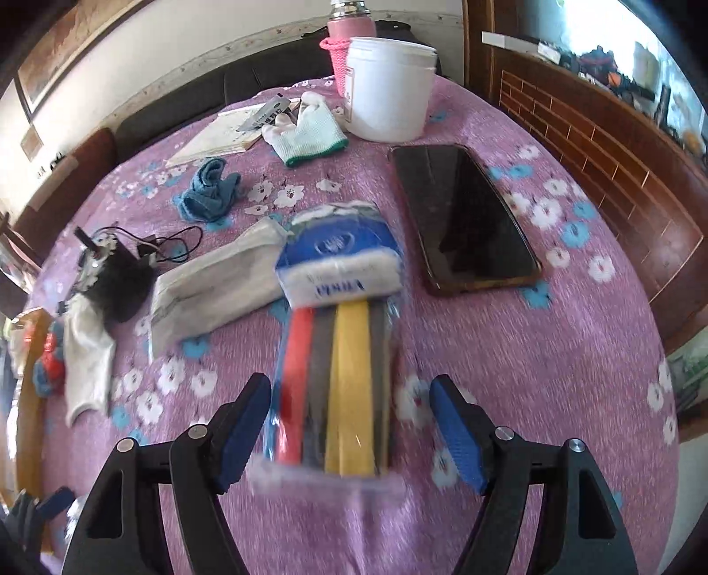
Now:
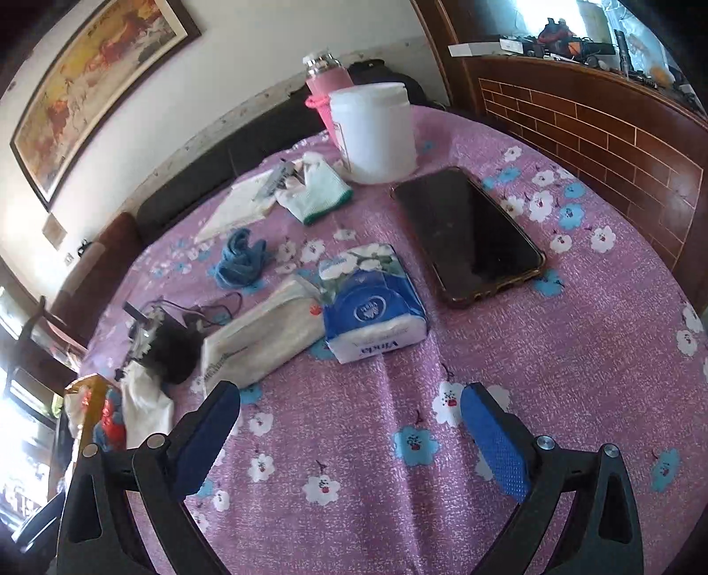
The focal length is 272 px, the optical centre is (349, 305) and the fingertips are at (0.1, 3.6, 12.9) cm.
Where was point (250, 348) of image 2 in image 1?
[204, 294]
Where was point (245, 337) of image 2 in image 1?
[201, 281]
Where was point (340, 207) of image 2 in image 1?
[330, 155]
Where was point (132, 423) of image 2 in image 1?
[72, 360]
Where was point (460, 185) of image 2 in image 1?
[466, 166]
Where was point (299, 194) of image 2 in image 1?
[288, 133]
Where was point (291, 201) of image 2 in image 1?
[277, 138]
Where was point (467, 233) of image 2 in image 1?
[464, 218]
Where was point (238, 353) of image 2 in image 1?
[191, 298]
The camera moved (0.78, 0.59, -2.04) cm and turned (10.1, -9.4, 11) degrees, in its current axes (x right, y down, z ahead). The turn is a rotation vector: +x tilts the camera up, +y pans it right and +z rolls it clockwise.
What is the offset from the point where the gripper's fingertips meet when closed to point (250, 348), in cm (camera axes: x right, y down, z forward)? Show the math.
In image 1: (204, 294)
Lens distortion: large, but it mostly cancels out here
Corrected for the turn = (204, 294) rotated by (-10.1, 9.4, -11) degrees = (260, 364)
Shift in y = 364 - 348 = 16 px
Pixels from centre = 364 - 305 = 59 px
Depth = (focal length * move down - pixels from centre * move ahead) / shift = (272 * 0.59 - 59 * (-2.04)) / 16 = (160.48 - (-120.36)) / 16 = 280.84 / 16 = 17.6 cm
Right of the camera ≈ -6.8 cm
Down from the camera ≈ 2.9 cm
From the fingertips = (right, down, depth) - fingertips = (-6.8, 2.9, 17.6) - (0.1, 3.6, 12.9) = (-6.9, -0.7, 4.7) cm
Would the fingertips close on that exact spot? no
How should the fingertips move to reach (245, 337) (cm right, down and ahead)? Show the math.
In image 1: (201, 281)
Lens distortion: too large to triangulate
Estimated depth ≈ 17.0 cm
Right of the camera ≈ -6.9 cm
Down from the camera ≈ 2.1 cm
From the fingertips = (right, down, depth) - fingertips = (-6.9, 2.1, 17.0) - (0.1, 3.6, 12.9) = (-7.0, -1.5, 4.1) cm
Would the fingertips close on that exact spot? no
